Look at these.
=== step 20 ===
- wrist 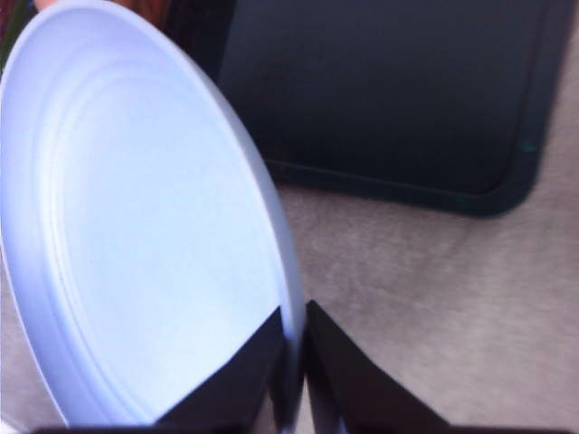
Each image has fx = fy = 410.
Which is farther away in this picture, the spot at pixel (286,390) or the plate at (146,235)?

The plate at (146,235)

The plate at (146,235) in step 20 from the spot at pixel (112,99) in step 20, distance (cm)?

5.4cm

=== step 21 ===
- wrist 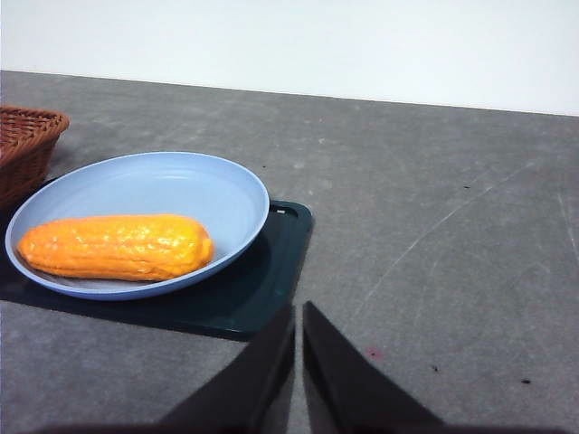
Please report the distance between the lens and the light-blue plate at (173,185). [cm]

41.0cm

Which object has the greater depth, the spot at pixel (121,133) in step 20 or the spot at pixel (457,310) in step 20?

The spot at pixel (457,310) in step 20

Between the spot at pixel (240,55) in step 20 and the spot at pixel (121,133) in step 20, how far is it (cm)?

16.5cm

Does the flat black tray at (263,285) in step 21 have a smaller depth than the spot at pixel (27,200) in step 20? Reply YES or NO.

NO

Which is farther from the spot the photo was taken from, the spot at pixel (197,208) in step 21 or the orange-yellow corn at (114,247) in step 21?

The spot at pixel (197,208) in step 21

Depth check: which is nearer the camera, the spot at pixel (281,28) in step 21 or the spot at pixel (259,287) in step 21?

The spot at pixel (259,287) in step 21

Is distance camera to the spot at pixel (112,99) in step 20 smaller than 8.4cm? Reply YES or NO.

NO

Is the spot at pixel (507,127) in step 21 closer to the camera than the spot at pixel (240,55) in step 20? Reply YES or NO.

NO

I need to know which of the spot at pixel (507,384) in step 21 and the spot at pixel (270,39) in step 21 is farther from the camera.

The spot at pixel (270,39) in step 21

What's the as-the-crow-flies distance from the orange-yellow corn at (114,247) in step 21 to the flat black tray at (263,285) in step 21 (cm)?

10.7cm

